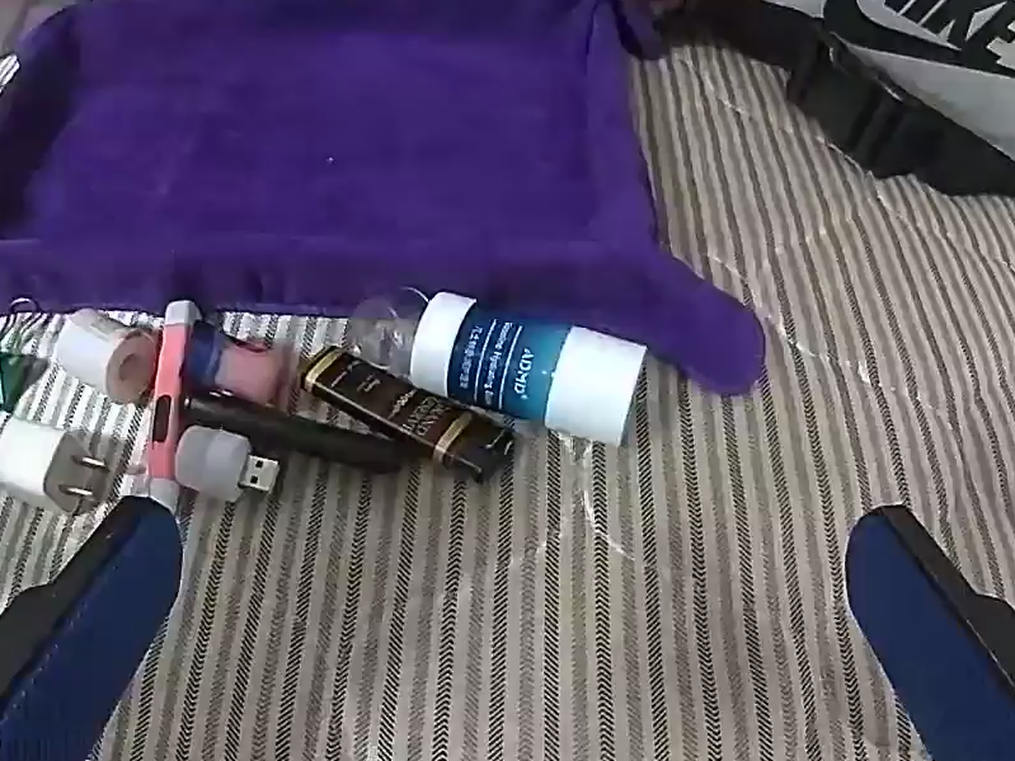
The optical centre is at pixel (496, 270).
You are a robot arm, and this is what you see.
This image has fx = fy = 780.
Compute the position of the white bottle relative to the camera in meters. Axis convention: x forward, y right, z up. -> [0.247, 0.019, -0.031]
